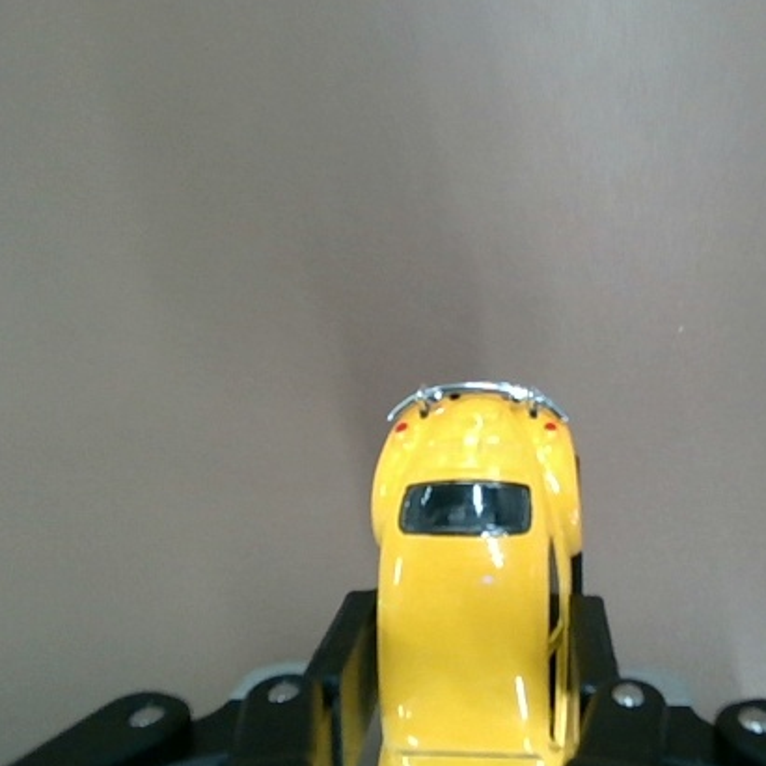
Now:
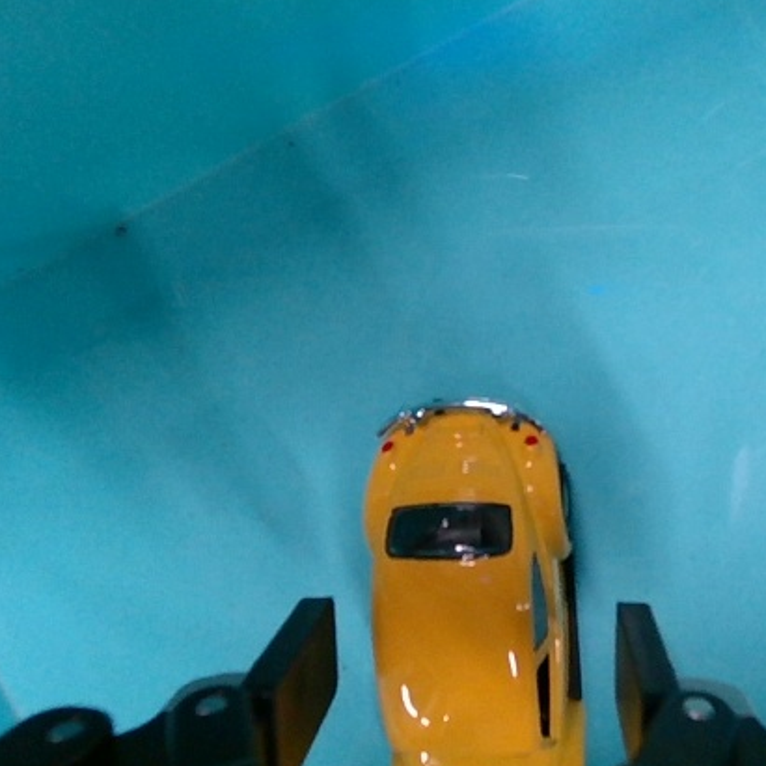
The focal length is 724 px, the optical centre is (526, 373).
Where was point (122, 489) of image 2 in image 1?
out of view
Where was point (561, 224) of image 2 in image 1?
out of view
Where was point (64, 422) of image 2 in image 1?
out of view
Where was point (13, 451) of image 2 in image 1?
out of view
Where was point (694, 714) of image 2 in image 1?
on the gripper
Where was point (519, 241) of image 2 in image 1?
out of view
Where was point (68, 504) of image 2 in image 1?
out of view
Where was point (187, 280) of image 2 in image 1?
out of view
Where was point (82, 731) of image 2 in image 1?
on the gripper
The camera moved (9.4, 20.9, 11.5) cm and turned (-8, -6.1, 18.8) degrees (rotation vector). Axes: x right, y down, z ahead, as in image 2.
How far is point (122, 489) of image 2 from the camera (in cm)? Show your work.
Same point in image 1: out of view, so can't triangulate
Depth ≈ 19.0 cm
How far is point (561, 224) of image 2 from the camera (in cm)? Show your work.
Same point in image 1: out of view, so can't triangulate
Depth ≈ 16.6 cm
